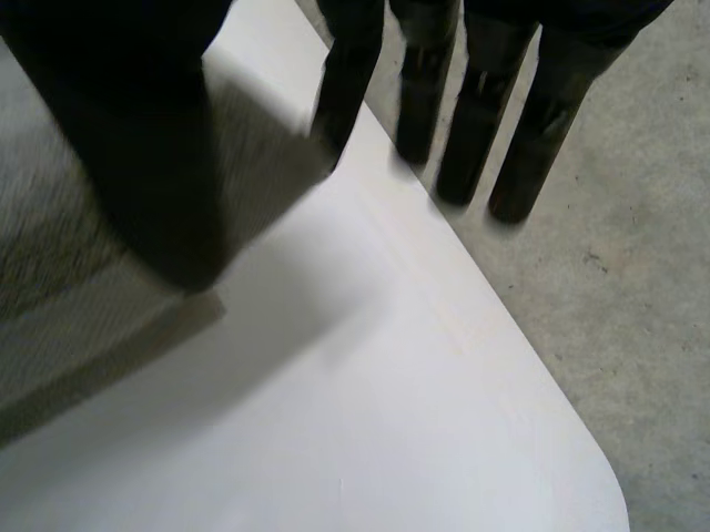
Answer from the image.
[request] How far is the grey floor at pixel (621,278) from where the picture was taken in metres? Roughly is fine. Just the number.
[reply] 0.45
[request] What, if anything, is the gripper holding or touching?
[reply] The black hand-like gripper seems to be pinching the corner of a grey-brown piece of fabric.
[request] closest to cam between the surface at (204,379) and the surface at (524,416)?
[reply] surface at (204,379)
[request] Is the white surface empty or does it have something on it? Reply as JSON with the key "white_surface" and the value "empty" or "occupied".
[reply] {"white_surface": "occupied"}
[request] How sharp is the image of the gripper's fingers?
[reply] The fingers are dark and blurry, especially at their tips.
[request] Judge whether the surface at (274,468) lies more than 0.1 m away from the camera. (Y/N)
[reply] Y
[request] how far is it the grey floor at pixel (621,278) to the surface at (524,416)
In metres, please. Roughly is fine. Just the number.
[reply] 0.18
